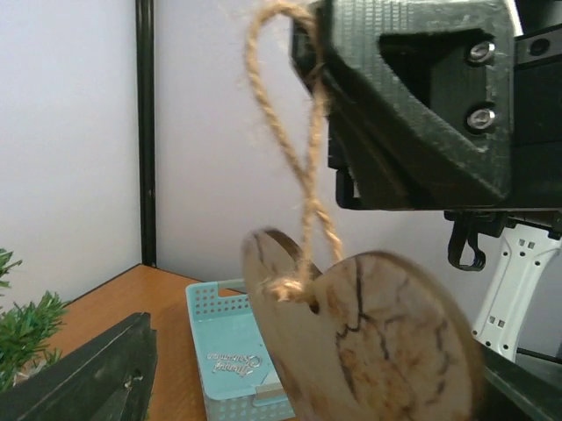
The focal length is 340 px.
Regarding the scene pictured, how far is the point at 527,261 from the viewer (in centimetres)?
41.6

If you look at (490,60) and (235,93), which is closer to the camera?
(490,60)

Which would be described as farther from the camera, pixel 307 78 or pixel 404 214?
pixel 404 214

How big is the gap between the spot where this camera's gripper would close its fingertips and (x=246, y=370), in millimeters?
554

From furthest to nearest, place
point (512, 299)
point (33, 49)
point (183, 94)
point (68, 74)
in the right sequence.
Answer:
point (183, 94)
point (68, 74)
point (33, 49)
point (512, 299)

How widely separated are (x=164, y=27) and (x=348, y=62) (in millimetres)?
886

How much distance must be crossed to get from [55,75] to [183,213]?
0.420m

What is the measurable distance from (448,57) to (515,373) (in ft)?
0.303

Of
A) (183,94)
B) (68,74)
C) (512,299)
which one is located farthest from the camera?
(183,94)

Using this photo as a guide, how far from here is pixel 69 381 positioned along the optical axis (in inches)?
2.39

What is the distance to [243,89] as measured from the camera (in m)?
0.779

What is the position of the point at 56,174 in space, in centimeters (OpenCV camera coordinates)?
(-44.4, -7.3, 68.1)

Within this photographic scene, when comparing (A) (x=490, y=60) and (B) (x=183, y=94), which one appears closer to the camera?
(A) (x=490, y=60)

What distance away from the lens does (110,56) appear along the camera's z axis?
29.42 inches

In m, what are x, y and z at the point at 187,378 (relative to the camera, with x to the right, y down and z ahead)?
(-0.151, 0.277, 0.566)

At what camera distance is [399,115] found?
0.083 m

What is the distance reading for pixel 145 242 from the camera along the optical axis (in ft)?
3.167

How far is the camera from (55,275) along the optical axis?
2.374 ft

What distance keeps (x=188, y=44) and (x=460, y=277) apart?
80.1cm

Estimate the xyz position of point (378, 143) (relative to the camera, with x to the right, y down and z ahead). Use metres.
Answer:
(0.028, -0.019, 0.095)

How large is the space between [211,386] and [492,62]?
1.912 feet

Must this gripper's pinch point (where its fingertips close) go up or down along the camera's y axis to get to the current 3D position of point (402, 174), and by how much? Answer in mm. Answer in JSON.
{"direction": "up", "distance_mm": 46}

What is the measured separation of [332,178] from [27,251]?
2.065 ft

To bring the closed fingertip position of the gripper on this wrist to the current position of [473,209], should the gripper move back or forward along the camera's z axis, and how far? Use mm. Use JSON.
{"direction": "forward", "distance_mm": 20}

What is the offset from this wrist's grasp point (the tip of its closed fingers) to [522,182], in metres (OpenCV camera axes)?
(0.075, -0.044, 0.012)

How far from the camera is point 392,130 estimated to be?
3.42 inches

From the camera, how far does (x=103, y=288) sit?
79.7 centimetres
